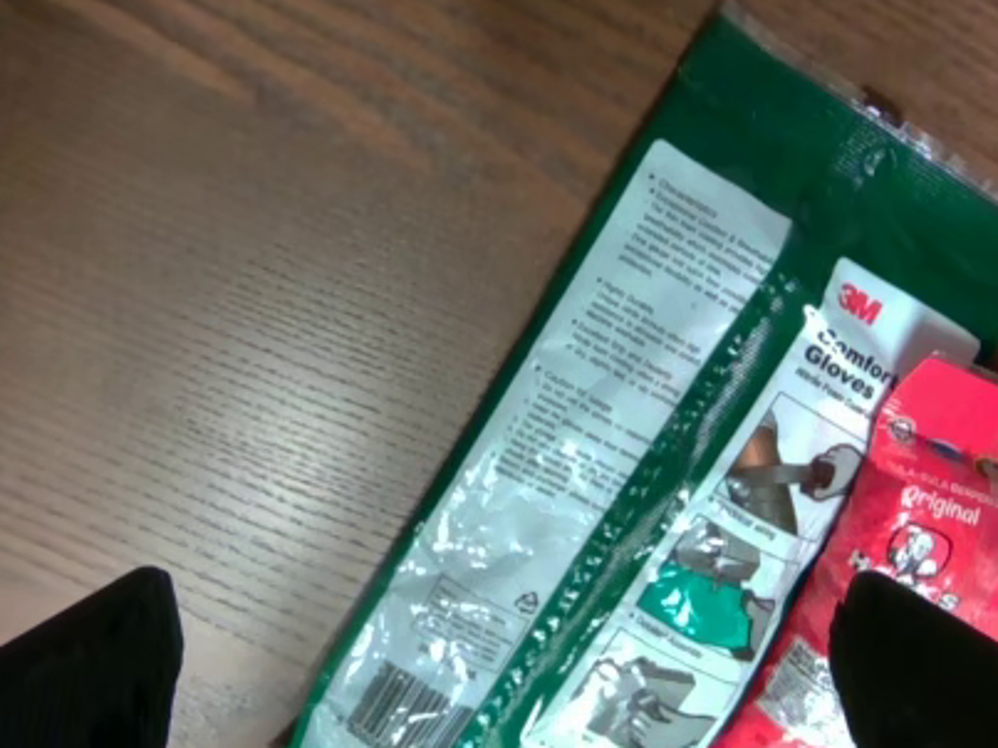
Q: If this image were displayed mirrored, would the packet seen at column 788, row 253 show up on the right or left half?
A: left
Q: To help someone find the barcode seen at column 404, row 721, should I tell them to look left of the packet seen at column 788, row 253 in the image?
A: yes
